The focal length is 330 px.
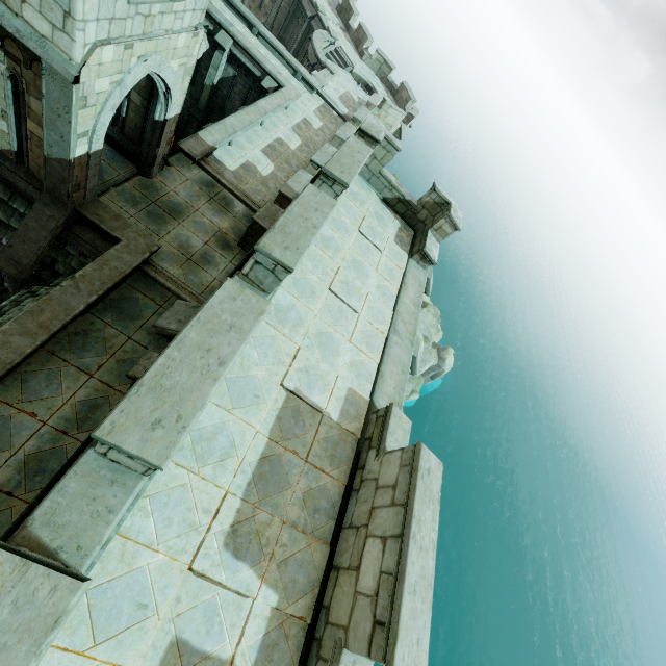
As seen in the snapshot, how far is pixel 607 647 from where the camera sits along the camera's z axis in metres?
48.9

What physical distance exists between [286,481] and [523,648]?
62.8 m

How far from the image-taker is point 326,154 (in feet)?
51.8

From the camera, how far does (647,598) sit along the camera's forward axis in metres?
67.5

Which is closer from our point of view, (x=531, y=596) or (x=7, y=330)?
(x=7, y=330)

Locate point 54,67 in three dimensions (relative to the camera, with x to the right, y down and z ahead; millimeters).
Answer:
(-5087, -4859, 6086)

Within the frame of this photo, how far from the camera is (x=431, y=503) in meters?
4.50

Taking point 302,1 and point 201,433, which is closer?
point 201,433

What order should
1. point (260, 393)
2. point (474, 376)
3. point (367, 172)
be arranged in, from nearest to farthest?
point (260, 393) < point (367, 172) < point (474, 376)

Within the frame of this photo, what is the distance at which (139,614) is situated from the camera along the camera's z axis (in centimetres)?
334

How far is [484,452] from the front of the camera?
5253 centimetres

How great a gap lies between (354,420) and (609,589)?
82.1 meters

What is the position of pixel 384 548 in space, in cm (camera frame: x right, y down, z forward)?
(64, 268, 413)

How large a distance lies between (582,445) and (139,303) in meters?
99.6

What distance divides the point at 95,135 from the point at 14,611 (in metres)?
8.86

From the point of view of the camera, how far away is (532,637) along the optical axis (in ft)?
151

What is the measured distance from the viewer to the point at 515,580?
48.6 meters

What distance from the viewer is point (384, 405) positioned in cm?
660

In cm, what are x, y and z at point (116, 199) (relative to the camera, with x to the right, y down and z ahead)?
(-664, -409, 1020)

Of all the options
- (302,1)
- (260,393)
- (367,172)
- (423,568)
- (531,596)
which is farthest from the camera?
(531,596)

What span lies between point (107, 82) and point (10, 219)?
195 inches

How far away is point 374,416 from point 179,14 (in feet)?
31.7
